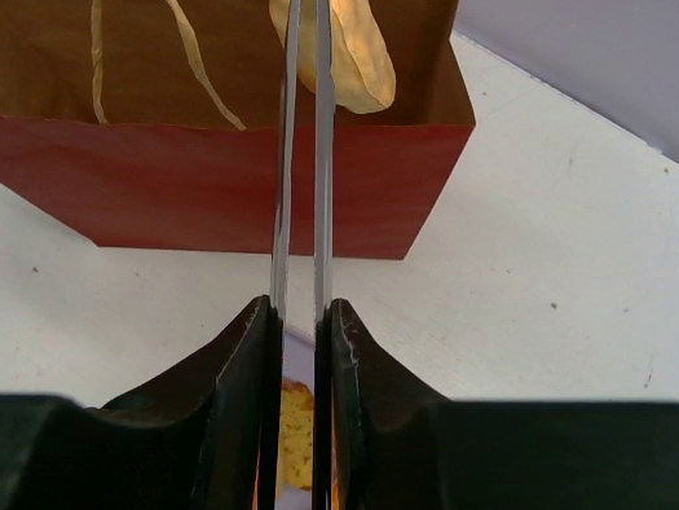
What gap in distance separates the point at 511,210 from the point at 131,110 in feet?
1.288

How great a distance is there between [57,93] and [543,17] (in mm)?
466

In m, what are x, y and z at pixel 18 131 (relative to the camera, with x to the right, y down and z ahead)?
(-0.179, -0.069, 0.274)

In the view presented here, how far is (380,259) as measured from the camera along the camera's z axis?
1.714ft

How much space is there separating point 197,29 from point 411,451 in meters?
0.390

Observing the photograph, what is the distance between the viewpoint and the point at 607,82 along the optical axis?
0.536 metres

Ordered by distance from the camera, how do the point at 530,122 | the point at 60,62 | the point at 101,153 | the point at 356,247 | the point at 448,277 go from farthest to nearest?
the point at 530,122
the point at 448,277
the point at 356,247
the point at 60,62
the point at 101,153

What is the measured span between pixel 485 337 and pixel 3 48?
47.0cm

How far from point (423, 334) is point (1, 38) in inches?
16.69

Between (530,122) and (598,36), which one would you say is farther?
(530,122)

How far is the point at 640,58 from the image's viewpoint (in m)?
0.490

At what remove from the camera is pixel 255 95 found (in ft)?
1.450

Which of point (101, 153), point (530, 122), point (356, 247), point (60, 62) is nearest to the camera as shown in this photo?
point (101, 153)

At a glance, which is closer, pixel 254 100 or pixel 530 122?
pixel 254 100

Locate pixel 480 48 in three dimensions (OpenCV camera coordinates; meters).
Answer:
(0.164, -0.240, 0.592)

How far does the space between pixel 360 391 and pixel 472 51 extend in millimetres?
590

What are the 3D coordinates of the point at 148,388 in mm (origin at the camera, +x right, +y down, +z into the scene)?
(-32, 22, 82)

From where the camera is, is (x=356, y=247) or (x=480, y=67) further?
(x=480, y=67)

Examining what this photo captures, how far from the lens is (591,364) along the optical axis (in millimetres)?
505

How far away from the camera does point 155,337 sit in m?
0.494

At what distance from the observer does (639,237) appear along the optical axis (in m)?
0.541

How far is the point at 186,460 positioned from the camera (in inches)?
2.51

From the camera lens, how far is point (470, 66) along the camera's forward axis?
23.03 inches
